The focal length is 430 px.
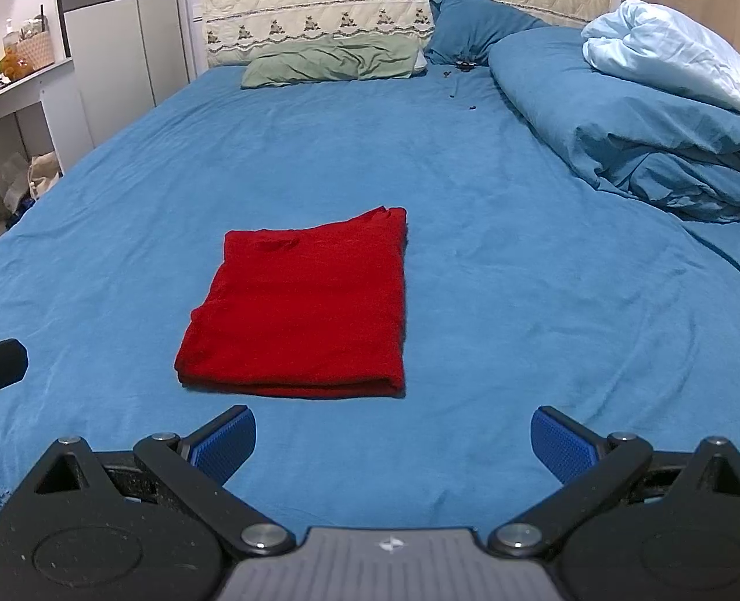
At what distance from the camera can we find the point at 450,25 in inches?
56.50

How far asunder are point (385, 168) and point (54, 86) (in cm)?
106.9

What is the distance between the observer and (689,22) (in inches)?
20.39

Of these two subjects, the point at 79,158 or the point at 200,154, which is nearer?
the point at 200,154

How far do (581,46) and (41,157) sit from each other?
162.7 centimetres

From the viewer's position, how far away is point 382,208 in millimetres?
596

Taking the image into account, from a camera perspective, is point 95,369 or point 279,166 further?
point 279,166

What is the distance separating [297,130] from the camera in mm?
953

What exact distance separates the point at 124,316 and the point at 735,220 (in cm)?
106.0

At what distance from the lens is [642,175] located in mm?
620

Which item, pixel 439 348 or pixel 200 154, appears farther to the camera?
pixel 200 154

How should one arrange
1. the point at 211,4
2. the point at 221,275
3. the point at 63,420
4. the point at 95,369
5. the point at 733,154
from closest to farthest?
the point at 63,420, the point at 95,369, the point at 221,275, the point at 733,154, the point at 211,4

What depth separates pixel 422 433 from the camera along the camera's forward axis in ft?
1.157

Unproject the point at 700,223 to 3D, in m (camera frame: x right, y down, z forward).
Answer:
(0.607, -0.148, 0.612)

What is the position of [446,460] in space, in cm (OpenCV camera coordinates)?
(6.2, 13.1, 33.1)

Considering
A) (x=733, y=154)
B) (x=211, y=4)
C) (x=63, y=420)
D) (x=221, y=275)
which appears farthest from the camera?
(x=211, y=4)

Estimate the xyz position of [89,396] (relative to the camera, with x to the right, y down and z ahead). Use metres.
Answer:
(-0.306, 0.101, 0.384)

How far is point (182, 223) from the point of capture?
2.121ft

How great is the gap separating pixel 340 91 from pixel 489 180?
75.0 cm

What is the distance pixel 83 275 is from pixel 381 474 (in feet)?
1.750

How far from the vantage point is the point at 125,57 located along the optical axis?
1.266 meters

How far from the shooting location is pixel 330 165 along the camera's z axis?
0.777 meters

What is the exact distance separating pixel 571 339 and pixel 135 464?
0.434 m
